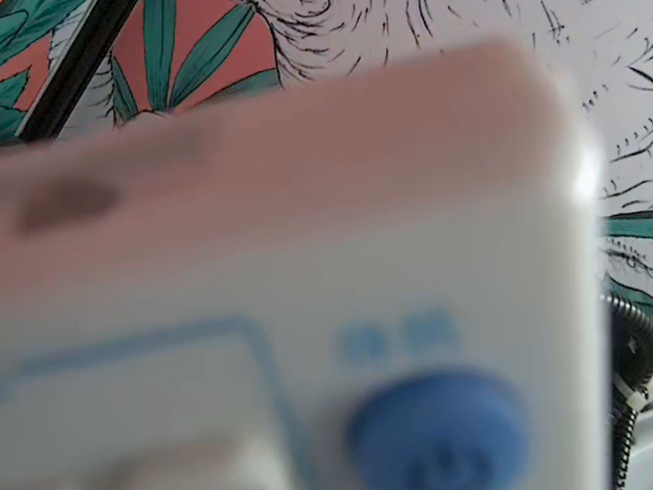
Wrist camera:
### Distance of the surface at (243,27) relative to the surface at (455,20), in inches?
I get 10 inches.

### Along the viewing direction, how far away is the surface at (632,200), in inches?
Close to 28 inches.

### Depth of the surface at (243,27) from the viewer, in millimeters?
Maybe 785 millimeters.

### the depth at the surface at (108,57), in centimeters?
Its depth is about 84 centimeters.

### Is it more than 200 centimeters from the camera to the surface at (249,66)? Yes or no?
No.

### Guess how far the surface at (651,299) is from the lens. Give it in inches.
About 29 inches from the camera.

